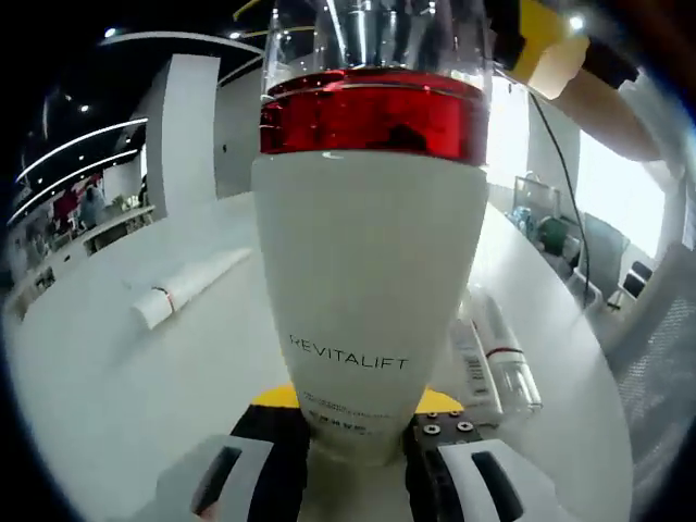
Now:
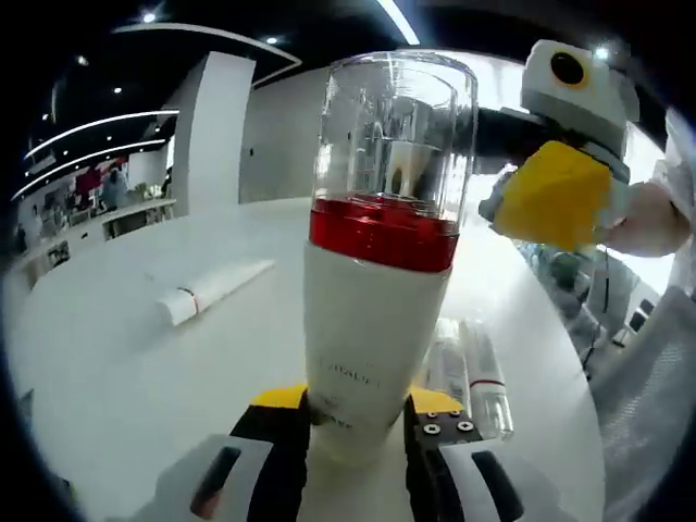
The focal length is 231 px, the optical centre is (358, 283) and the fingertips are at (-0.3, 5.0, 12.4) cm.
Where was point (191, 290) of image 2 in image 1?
[165, 288]
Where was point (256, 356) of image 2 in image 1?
[238, 350]
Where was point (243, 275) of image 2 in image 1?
[219, 267]
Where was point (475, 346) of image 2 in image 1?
[483, 311]
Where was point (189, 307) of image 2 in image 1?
[164, 307]
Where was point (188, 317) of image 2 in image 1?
[164, 317]
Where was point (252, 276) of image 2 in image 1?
[229, 267]
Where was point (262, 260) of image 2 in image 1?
[238, 249]
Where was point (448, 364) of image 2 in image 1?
[459, 338]
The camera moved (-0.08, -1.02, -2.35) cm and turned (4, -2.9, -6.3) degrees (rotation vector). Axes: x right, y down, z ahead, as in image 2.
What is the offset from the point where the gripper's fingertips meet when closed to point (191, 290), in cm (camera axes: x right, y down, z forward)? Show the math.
Same point in image 1: (165, 288)
Lens distortion: too large to triangulate
Estimated depth ≈ 19.0 cm
Right of the camera ≈ -17.0 cm
Down from the camera ≈ 0.7 cm
From the fingertips = (right, down, depth) − fingertips = (-17.0, 0.7, 19.0) − (-0.3, 5.0, 12.4) = (-16.7, -4.3, 6.6) cm
Between the fingers? no
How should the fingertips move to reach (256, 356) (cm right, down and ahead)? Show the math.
Same point in image 1: (238, 350)
Lens distortion: too large to triangulate
Estimated depth ≈ 17.0 cm
Right of the camera ≈ -8.4 cm
Down from the camera ≈ 6.0 cm
From the fingertips = (right, down, depth) − fingertips = (-8.4, 6.0, 17.0) − (-0.3, 5.0, 12.4) = (-8.1, 1.0, 4.6) cm
Between the fingers? no
